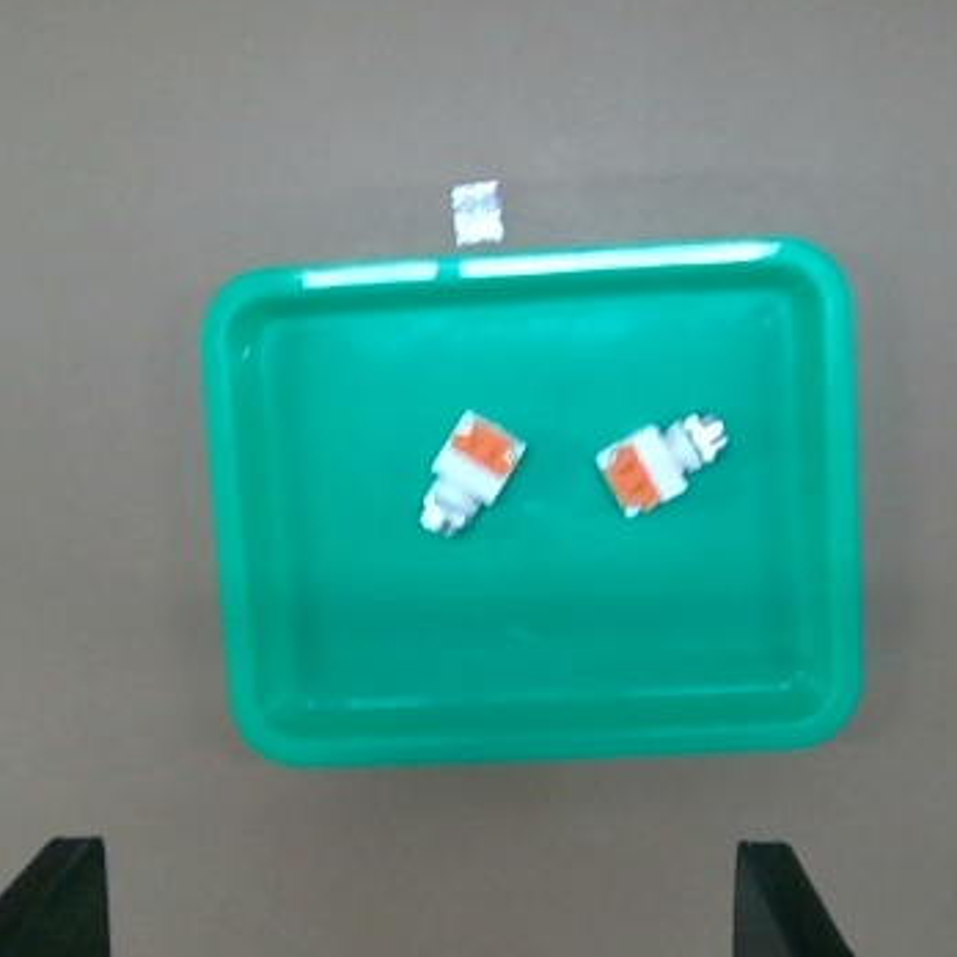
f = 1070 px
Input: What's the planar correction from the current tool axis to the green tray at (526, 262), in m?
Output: 0.027 to the right and 0.130 up
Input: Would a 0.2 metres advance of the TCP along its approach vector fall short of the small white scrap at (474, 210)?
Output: yes
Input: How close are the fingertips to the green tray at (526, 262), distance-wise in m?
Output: 0.412
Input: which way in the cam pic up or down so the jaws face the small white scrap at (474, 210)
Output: up
